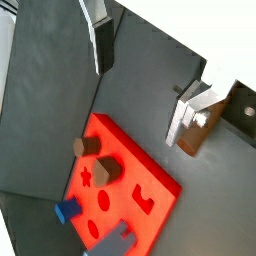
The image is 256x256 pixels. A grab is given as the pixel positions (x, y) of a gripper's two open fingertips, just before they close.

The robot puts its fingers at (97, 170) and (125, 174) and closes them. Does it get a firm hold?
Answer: Yes

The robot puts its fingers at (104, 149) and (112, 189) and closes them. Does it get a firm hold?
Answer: Yes

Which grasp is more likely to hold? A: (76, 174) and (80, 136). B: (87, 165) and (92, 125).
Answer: B

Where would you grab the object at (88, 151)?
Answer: [[88, 130], [90, 162]]

